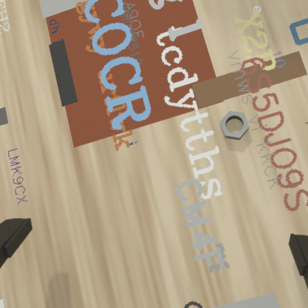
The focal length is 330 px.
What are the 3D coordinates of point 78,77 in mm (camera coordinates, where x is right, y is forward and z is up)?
(-32, 144, 32)

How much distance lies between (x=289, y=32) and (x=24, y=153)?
0.391 ft

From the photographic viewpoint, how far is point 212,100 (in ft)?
0.424

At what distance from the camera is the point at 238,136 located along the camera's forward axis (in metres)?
0.120

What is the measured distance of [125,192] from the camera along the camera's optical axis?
0.434 ft

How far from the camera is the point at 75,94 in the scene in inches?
5.65

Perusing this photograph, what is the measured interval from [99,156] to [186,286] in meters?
0.061

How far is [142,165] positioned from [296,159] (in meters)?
0.059

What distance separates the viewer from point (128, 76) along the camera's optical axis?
0.139 m

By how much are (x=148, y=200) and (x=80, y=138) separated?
0.038 metres

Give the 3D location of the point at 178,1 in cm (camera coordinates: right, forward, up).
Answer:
(1.0, 13.9, 6.4)

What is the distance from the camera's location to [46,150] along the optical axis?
14.3 centimetres

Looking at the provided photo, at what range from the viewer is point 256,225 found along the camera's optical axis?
0.119 metres

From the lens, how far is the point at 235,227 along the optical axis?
12.0cm

